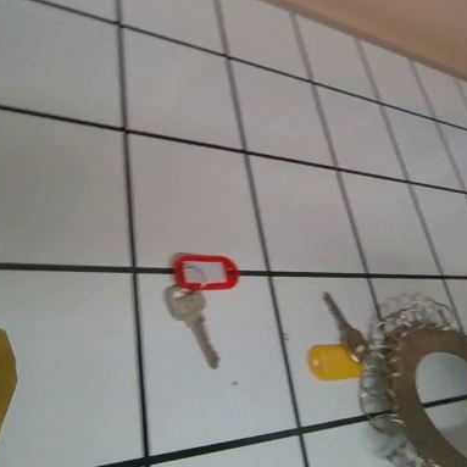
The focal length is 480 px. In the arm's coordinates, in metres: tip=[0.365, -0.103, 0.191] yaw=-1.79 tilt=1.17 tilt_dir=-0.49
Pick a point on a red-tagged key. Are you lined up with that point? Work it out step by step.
Red-tagged key: at (192, 311)
Going straight down, the gripper lands at: (31, 450)
Error right in the picture ≈ 0.075 m
Error up in the picture ≈ 0.079 m
Picture right, in the arm's axes = (cos(yaw), sin(yaw)) = (cos(-1.79), sin(-1.79)) = (-0.217, -0.976)
Picture up, in the arm's axes = (-sin(yaw), cos(yaw)) = (0.976, -0.217)
Move = error right × picture right + error up × picture up = 0.075 × (-0.217, -0.976) + 0.079 × (0.976, -0.217) = (0.061, -0.090) m
Goal = tip + move = (0.365, -0.103) + (0.061, -0.090) = (0.426, -0.193) m
Length of the move = √(0.061² + (-0.090)²) = 0.109 m
Lined up (within 0.02 m)? 0.109 ≥ 0.02, so no
